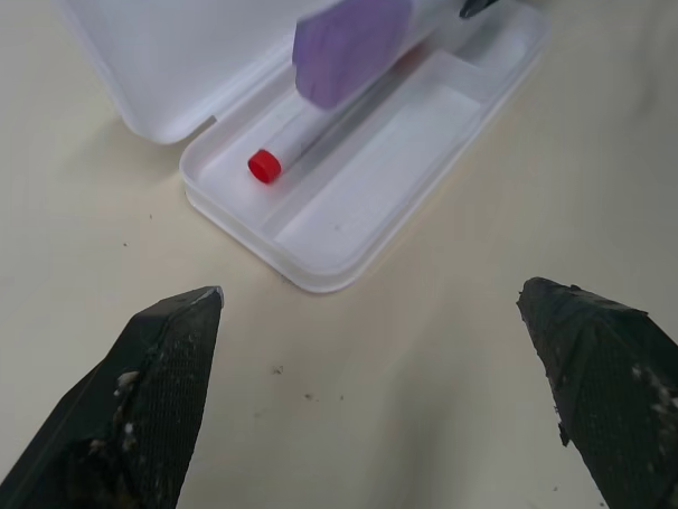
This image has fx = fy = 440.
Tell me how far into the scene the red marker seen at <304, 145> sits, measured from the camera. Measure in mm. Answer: ~234 millimetres
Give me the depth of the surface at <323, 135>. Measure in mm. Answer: ~239 millimetres
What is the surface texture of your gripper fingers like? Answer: They look ridged and worn, with pale scuffs and ragged edges.
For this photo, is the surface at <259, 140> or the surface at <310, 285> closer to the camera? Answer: the surface at <310, 285>
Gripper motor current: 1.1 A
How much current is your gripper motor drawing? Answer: My gripper motor is drawing 1.1 A.
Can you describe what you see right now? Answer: I see an open white plastic case on a pale surface, with a red-tipped white marker and a purple object at it, and my two dark gripper fingers in the foreground.
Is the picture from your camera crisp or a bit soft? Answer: It's a bit soft, with fine detail looking slightly blurred.
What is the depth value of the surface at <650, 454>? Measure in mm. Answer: ~62 millimetres
